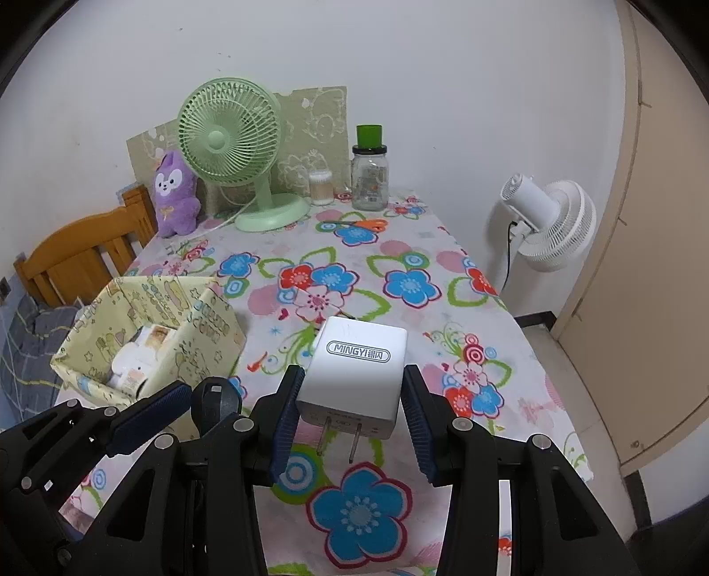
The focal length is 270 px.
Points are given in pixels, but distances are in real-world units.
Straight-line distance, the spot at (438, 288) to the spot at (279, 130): 14.1 inches.
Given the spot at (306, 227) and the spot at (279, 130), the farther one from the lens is the spot at (306, 227).
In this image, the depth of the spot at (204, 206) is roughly 24.6 inches.
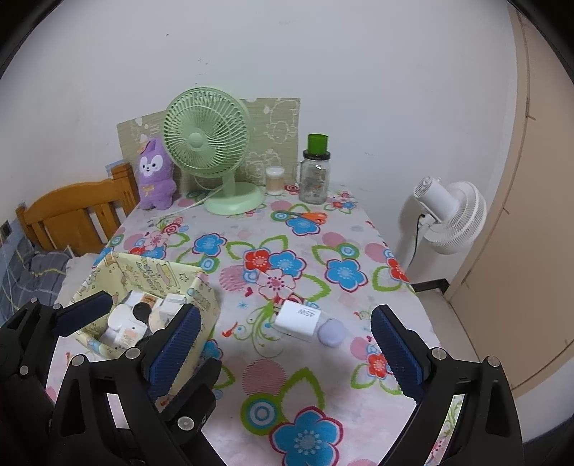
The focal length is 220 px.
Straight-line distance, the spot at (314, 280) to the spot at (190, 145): 14.5 inches.
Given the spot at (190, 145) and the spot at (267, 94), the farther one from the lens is the spot at (267, 94).
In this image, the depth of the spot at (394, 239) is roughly 35.3 inches.
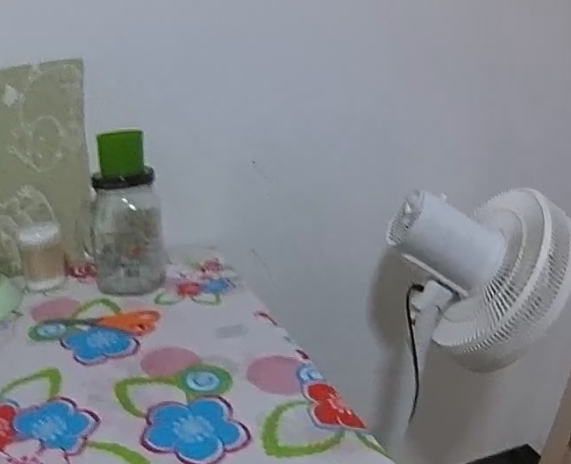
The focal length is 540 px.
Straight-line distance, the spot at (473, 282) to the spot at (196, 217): 15.8 inches.
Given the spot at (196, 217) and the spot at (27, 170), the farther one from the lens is the spot at (196, 217).
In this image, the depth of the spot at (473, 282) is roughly 29.0 inches.
